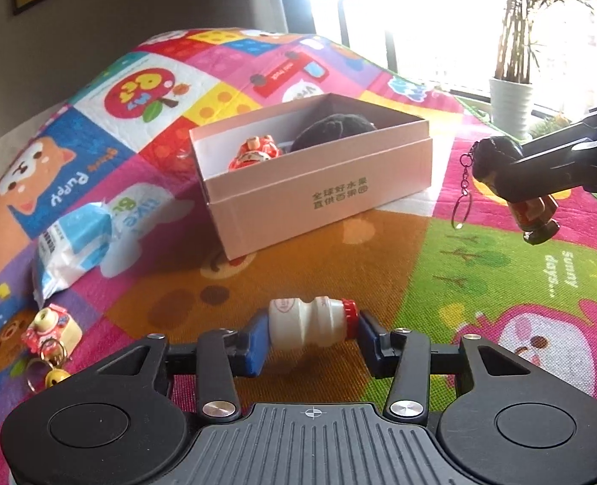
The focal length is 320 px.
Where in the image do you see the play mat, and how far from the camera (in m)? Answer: (503,282), 0.172 m
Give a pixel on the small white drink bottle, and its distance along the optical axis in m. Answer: (309,323), 0.140 m
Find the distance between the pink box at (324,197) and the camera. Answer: 0.243 m
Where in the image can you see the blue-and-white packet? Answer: (75,248)
